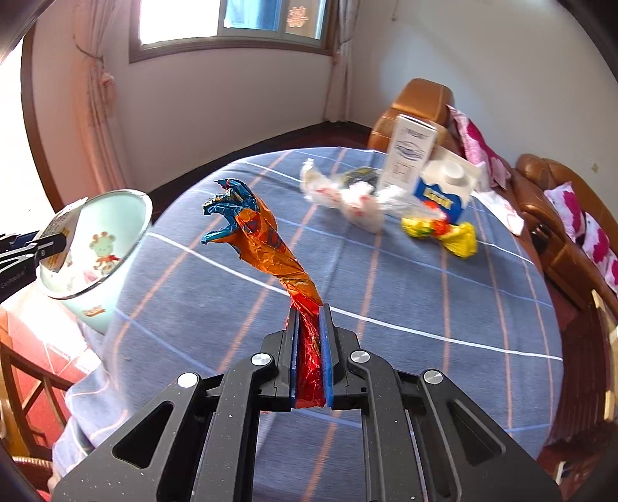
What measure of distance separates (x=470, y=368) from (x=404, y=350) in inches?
3.07

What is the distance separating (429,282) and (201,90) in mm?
1452

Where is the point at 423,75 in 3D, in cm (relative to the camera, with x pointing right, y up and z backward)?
(116.2, 175.3, -165.1)

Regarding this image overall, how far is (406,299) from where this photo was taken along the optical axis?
0.222m

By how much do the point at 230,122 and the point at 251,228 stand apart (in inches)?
62.11

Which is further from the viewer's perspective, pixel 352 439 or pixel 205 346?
pixel 205 346

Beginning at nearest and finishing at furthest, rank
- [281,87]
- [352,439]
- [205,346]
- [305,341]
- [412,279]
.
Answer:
[305,341], [352,439], [205,346], [412,279], [281,87]

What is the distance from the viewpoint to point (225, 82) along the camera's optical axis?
113.0cm

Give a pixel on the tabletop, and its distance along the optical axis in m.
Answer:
(425, 309), 0.216 m

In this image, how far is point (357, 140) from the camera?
2284mm

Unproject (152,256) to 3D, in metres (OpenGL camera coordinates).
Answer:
(-0.158, -0.003, -0.210)

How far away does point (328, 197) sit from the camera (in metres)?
0.282

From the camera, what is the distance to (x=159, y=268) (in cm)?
20.3

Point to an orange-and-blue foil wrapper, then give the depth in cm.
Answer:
[267, 247], 12.5 cm

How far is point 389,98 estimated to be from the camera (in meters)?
1.987

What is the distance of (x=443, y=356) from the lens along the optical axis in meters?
0.179

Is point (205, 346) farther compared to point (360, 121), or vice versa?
point (360, 121)

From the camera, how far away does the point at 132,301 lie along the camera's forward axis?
171 millimetres

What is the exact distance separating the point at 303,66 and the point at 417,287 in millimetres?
2079
